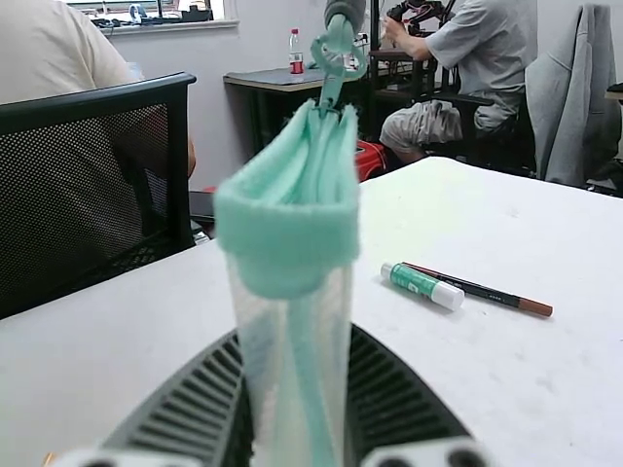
lens-to-pixel <214, 79> distance:
2.366 m
camera-to-glue stick @ <421, 284> distance:
0.391 m
the dark pencil @ <482, 288> camera distance:
0.387 m
pixel <107, 416> camera distance:
0.315 m
farther from camera (pixel <611, 241> vs pixel <493, 397>):
pixel <611, 241>
